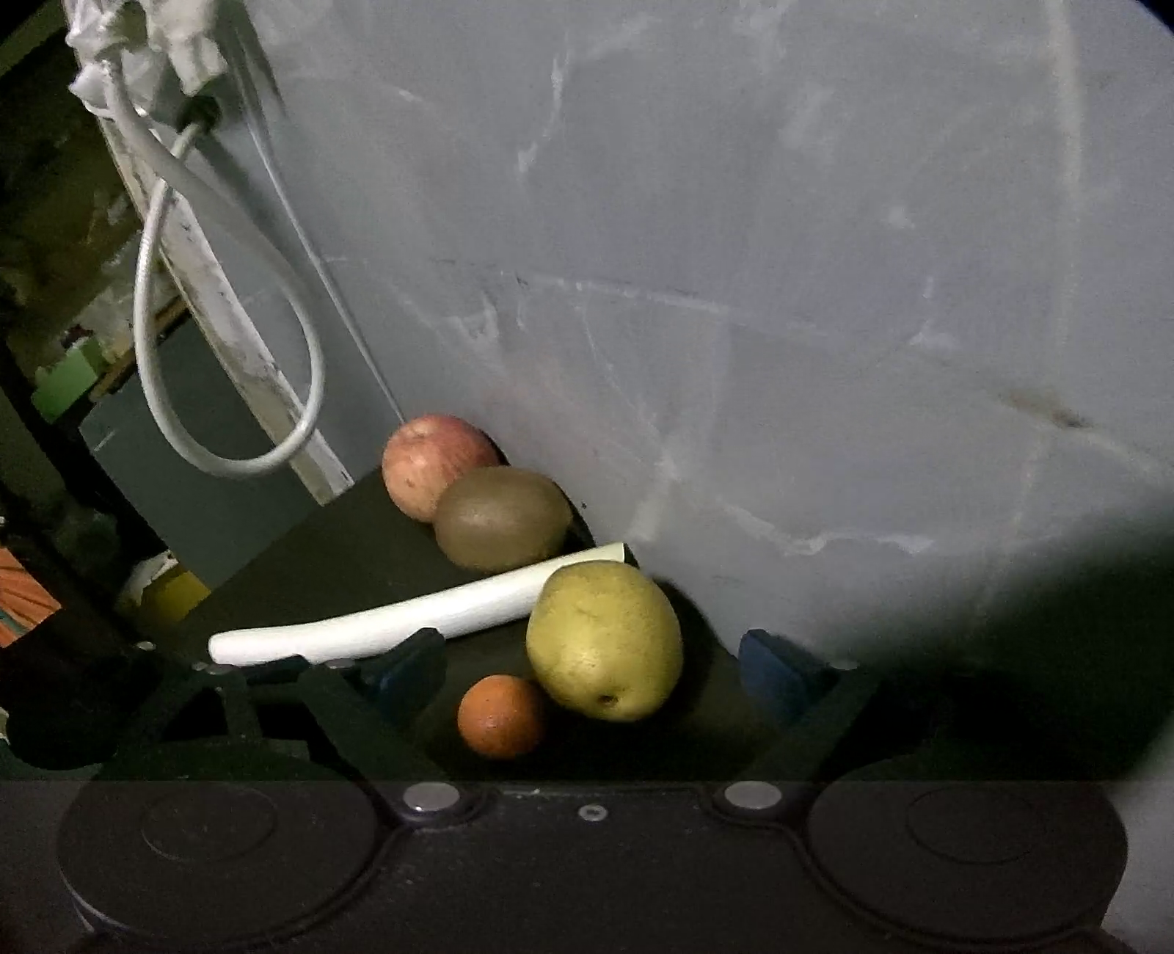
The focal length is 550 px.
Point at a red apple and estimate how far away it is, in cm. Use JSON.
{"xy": [430, 452], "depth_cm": 28.3}
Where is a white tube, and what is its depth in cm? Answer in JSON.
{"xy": [495, 601], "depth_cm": 23.1}
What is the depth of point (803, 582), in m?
0.138
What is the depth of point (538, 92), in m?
0.096
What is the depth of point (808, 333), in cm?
8.8
